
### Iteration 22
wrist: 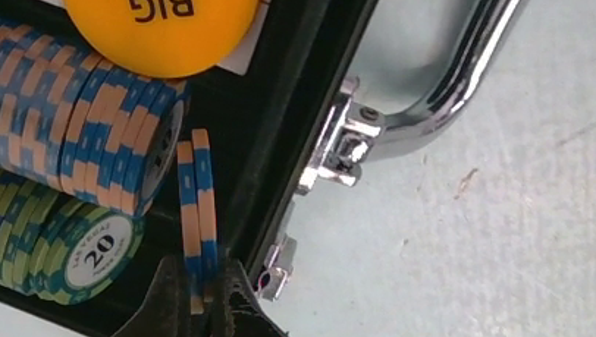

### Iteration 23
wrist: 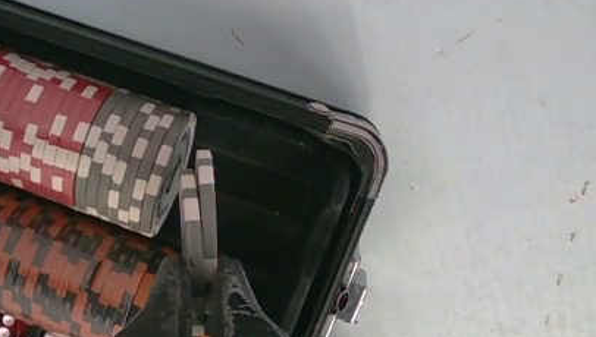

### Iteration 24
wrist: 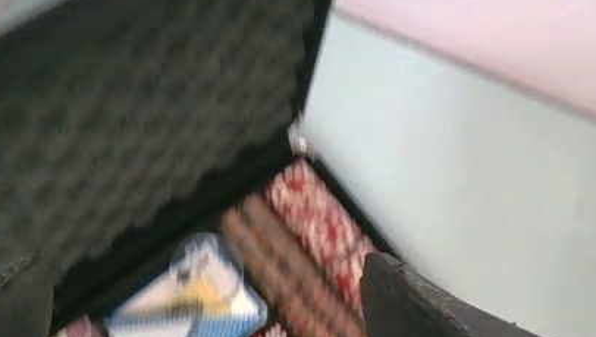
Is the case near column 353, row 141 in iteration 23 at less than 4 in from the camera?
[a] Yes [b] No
b
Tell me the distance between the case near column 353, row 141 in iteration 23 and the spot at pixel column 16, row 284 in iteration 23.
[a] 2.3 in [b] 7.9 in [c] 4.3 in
c
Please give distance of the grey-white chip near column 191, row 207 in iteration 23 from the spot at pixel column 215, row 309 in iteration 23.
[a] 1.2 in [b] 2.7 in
a
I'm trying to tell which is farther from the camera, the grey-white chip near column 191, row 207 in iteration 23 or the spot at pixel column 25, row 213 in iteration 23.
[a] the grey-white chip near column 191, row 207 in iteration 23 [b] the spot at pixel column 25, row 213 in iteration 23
b
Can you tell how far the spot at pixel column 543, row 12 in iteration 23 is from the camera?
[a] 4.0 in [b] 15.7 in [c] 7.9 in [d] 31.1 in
c
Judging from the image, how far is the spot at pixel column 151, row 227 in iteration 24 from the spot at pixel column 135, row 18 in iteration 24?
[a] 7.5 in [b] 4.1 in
a
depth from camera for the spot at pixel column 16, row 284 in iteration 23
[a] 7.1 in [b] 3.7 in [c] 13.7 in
a
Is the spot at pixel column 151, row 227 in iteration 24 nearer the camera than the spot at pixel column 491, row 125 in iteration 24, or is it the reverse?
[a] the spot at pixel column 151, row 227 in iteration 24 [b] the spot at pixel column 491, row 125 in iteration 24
a
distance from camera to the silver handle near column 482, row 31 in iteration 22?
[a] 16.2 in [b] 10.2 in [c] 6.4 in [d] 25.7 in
c
